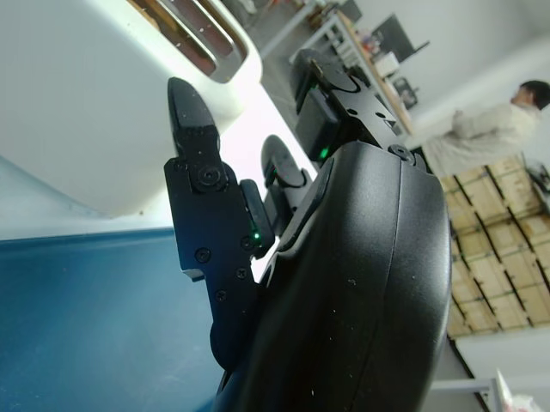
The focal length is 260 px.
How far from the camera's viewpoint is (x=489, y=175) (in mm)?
2542

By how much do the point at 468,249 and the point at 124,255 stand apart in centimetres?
338.0

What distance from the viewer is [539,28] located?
2680 millimetres

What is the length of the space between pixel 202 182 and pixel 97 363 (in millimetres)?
181

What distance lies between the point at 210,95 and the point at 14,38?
0.320 ft

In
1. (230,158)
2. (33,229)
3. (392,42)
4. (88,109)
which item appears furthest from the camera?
(392,42)

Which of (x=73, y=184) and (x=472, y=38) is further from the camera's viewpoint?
(x=472, y=38)

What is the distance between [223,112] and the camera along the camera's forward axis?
0.479ft

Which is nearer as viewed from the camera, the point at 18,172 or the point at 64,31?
the point at 64,31

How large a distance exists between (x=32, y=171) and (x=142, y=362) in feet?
0.534

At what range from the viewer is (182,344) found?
225mm

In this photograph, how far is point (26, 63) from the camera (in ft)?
0.425

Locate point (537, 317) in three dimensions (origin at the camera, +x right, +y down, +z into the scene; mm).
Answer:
(2696, 1145, 2487)

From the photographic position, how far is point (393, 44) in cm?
305.4

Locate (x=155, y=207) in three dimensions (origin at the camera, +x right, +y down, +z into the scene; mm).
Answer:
(-115, 5, 267)

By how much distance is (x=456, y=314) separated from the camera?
9.493 ft

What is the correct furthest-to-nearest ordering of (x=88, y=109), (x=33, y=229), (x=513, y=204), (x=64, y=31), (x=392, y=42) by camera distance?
(x=392, y=42) > (x=513, y=204) > (x=33, y=229) > (x=88, y=109) > (x=64, y=31)

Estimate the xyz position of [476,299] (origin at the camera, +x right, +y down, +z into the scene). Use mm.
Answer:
(2250, 1040, 2760)

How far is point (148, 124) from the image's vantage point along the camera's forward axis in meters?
0.152

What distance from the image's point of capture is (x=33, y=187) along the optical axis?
0.193 metres

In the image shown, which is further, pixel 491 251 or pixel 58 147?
pixel 491 251

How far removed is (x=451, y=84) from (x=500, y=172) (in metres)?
1.356

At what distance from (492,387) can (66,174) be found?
181.0 centimetres
